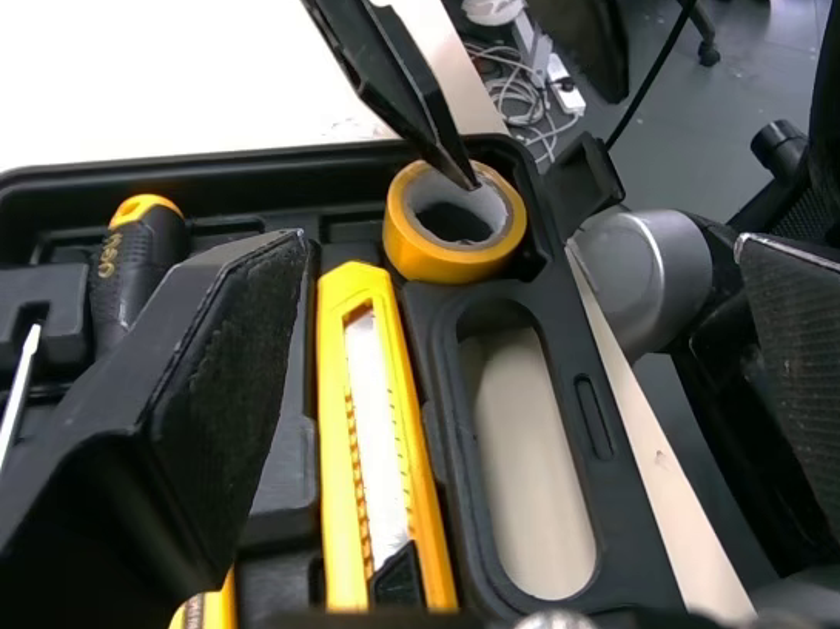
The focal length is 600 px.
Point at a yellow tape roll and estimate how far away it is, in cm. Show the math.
Location: (440, 252)
Opposite edges: (384, 220), (526, 224)
Size in the image = sqrt((526 - 384)^2 + (224 - 220)^2) = 142 px
Real size: about 4.8 cm
Depth = focal length * real size / size in the image = 600 * 4.8 / 142 = 20.3 cm
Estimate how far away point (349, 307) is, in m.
0.20
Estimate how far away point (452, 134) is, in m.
0.18
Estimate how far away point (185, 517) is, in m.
0.06
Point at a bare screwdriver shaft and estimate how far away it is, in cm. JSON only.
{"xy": [22, 380], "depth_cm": 17.1}
